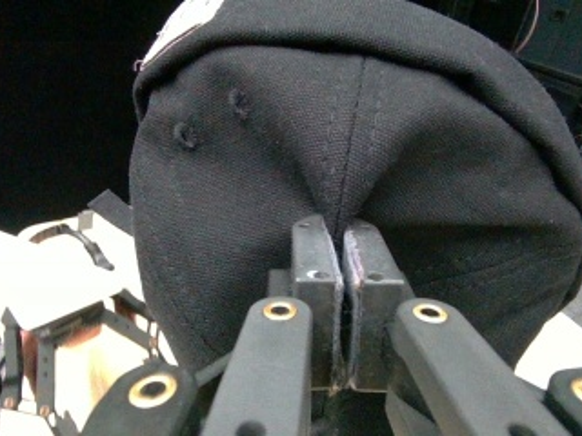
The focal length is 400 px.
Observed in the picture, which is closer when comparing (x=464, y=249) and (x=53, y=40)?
(x=464, y=249)

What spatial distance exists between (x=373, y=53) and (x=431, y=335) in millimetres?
75

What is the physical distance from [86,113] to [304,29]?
1176 millimetres

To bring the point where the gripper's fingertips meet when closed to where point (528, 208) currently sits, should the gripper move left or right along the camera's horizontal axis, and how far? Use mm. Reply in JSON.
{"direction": "right", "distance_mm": 59}

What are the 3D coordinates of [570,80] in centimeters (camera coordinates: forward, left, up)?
(113.2, -80.7, 39.7)

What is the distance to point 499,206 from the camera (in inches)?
4.36

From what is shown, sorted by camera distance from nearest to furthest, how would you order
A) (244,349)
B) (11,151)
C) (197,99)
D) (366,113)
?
(244,349) → (366,113) → (197,99) → (11,151)

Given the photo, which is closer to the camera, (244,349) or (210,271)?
(244,349)

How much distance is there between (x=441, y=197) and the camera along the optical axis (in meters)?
0.109

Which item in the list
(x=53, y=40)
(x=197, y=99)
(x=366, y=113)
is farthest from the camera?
(x=53, y=40)

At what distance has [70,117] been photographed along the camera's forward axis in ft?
3.561

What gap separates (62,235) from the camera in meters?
0.294

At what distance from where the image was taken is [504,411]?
0.049 metres

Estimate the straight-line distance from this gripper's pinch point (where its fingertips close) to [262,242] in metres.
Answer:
0.017

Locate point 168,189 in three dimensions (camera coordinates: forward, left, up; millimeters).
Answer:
(124, 38, 9)

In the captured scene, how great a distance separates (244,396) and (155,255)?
0.265ft

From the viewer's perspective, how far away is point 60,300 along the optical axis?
25.5cm

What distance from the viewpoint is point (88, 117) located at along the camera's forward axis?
110.5cm

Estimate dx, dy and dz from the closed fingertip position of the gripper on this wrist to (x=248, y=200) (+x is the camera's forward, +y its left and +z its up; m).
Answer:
(-0.001, 0.021, 0.013)

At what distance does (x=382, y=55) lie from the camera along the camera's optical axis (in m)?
0.105

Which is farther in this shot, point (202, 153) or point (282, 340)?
point (202, 153)

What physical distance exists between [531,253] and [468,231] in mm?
25

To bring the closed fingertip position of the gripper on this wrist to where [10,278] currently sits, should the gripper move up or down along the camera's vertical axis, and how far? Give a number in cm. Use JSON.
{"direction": "down", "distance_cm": 2.9}

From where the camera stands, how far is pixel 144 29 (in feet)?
3.411

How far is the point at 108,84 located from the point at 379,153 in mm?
1170

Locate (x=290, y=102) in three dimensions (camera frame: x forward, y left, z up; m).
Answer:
(0.098, 0.000, 0.029)

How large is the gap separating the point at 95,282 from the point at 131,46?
3.187 feet
